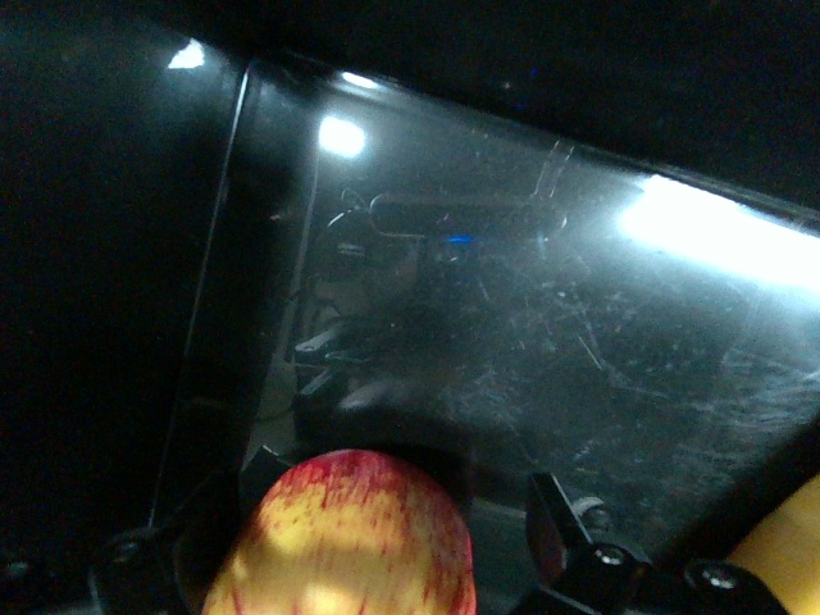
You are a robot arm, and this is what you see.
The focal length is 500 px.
**Fingertips: closer than 3.4 centimetres to the red-and-yellow apple near (344, 546)? Answer yes or no.**
No

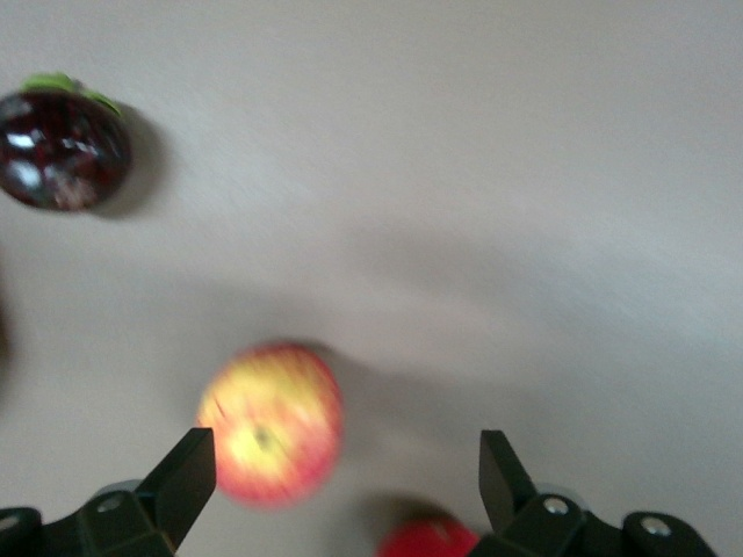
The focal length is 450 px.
**Fingertips: closer than 10 centimetres to the green cap? Answer yes or no.**
No

